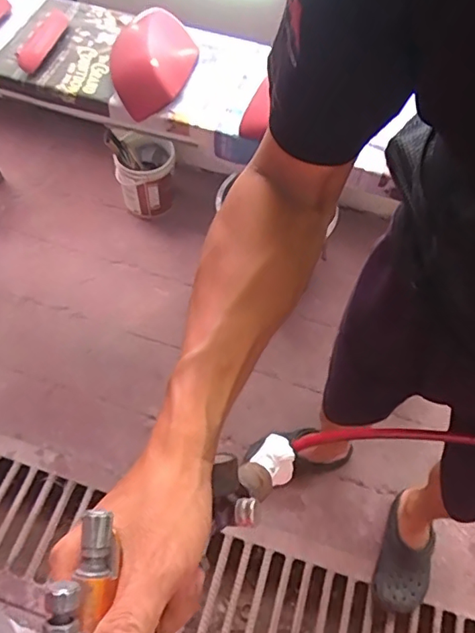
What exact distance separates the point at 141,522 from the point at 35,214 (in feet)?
5.270

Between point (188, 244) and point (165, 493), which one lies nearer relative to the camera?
point (165, 493)

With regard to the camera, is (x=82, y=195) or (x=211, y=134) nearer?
(x=211, y=134)

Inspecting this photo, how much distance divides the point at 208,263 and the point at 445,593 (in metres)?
1.151

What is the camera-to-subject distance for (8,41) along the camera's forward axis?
102.4 cm

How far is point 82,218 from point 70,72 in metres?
0.785

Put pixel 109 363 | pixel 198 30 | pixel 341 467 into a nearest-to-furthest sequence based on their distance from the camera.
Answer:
pixel 198 30
pixel 341 467
pixel 109 363

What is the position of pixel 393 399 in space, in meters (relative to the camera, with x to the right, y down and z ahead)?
(0.235, 0.126, 0.796)

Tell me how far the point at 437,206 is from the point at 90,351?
1.172 metres

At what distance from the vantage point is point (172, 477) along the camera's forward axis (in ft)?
0.972

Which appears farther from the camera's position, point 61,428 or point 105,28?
point 61,428

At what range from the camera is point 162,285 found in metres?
1.611

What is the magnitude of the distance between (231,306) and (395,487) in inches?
42.01

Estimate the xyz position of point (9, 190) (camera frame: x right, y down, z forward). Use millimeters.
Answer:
(-779, -431, 1791)

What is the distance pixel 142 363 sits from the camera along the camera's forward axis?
4.776ft

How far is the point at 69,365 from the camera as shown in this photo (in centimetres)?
142.5

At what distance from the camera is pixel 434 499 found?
3.688 ft

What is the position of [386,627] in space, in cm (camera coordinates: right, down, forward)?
(32.9, 68.6, 116.6)

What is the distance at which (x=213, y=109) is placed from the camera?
90.0 cm

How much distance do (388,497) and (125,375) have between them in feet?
2.423

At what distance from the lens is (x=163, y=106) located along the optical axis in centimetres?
90.2

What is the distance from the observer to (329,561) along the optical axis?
121.4cm

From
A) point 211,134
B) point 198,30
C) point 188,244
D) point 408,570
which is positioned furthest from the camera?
point 188,244
